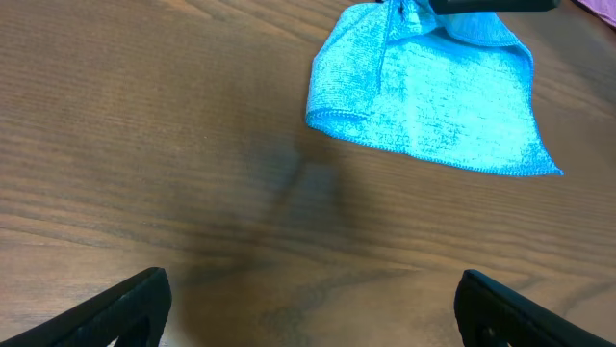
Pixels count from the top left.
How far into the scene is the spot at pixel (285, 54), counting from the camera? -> Approximately 25.4 cm.
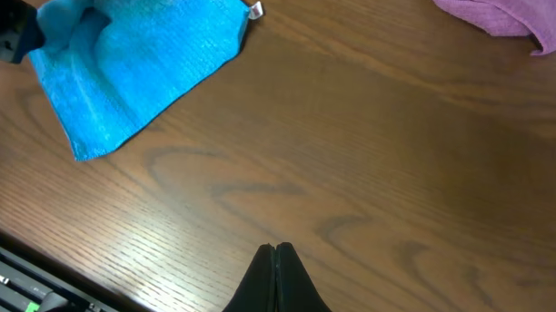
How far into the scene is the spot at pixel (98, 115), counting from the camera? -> Approximately 37.9 cm.
